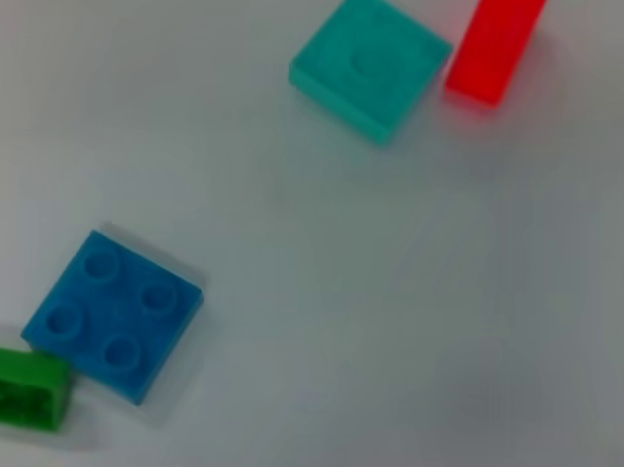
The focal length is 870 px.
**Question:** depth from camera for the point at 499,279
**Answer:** 22.3 cm

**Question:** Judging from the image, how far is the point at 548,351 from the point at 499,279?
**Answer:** 2.2 cm

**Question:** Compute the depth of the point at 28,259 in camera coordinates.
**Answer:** 21.5 cm

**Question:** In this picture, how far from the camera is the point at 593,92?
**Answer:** 24.4 cm

